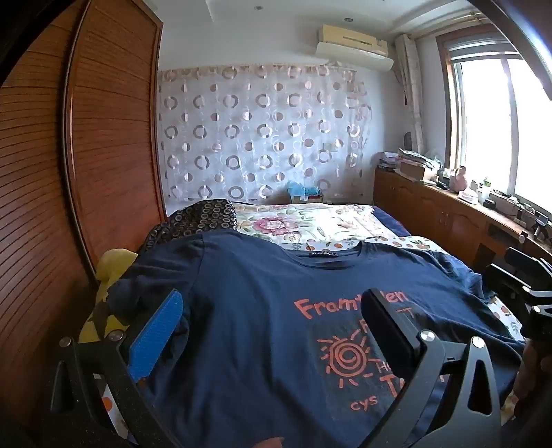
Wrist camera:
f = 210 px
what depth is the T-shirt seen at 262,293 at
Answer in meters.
About 0.28 m.

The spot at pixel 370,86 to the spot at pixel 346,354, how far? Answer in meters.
About 2.53 m.

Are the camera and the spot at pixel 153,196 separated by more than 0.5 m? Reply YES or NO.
YES.

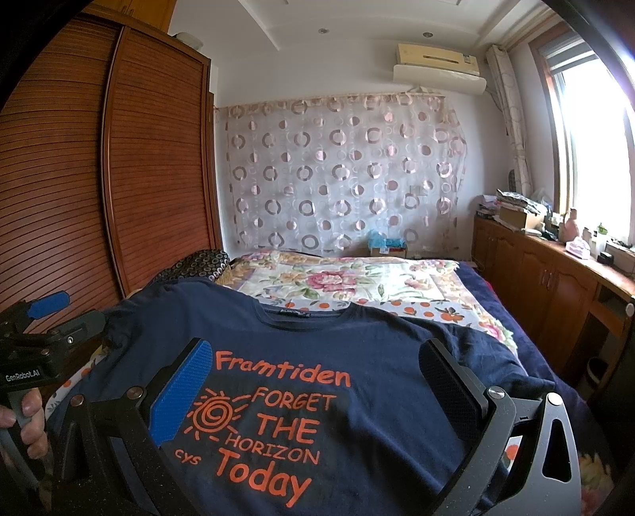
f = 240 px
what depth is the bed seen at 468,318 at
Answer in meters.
About 0.40 m.

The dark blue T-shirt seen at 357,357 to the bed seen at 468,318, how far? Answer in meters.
About 0.24 m.

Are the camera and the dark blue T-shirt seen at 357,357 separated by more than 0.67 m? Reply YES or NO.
NO.

